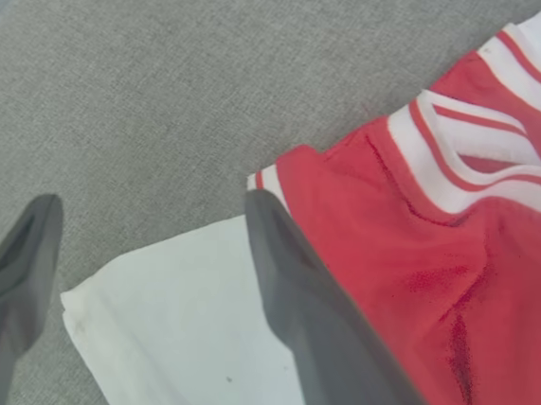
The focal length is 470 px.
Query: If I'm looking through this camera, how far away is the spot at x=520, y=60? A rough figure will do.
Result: 0.22 m
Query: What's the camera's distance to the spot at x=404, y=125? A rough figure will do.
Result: 0.21 m
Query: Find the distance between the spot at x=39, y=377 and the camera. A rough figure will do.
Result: 0.20 m
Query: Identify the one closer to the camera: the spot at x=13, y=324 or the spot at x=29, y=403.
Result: The spot at x=13, y=324
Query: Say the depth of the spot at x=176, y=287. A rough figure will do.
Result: 0.21 m
